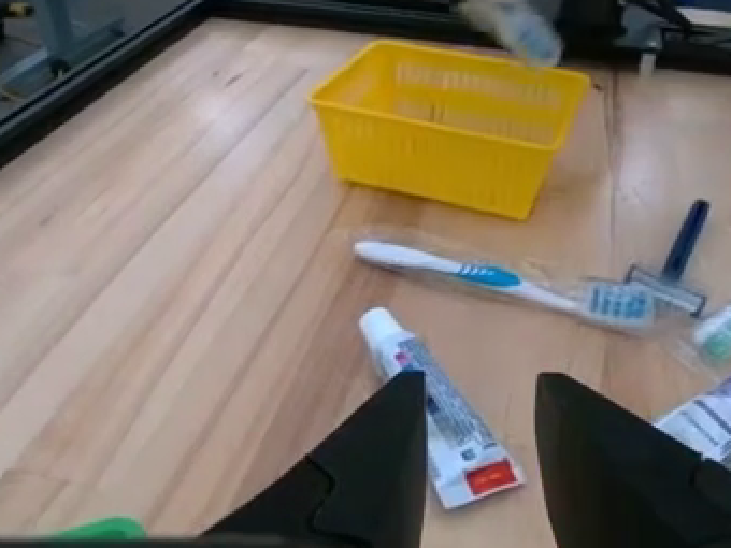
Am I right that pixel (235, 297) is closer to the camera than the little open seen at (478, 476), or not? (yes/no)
No
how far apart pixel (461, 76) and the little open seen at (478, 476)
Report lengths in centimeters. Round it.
30
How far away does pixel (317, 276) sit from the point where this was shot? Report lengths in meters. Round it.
0.37
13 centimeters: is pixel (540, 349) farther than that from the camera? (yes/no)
Yes
